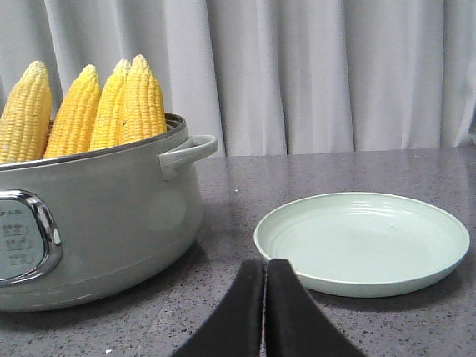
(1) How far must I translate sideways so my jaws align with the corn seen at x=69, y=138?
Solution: left 206mm
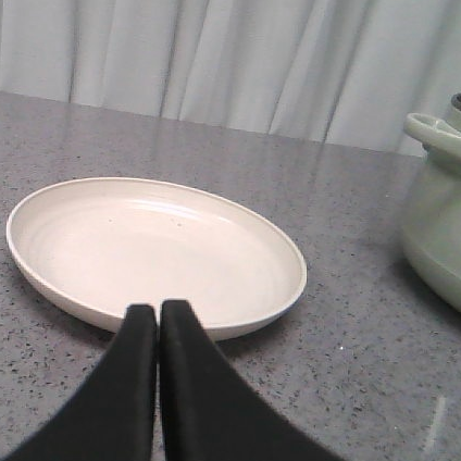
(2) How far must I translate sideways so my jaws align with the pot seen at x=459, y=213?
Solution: right 199mm
